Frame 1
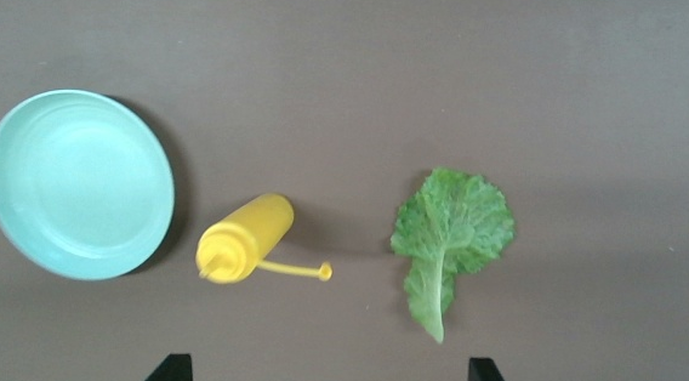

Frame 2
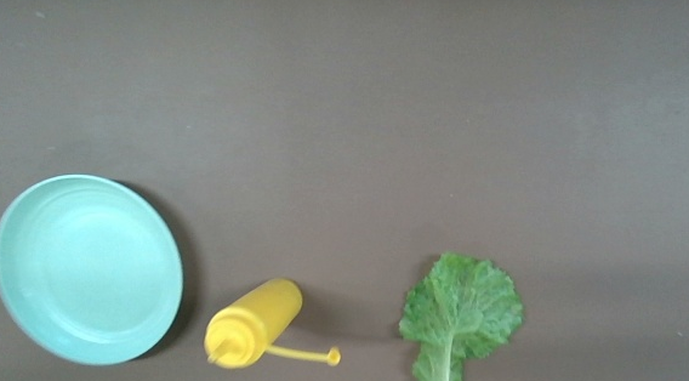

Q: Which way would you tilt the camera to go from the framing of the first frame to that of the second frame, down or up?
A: up
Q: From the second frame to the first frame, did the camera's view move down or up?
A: down
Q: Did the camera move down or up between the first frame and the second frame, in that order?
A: up
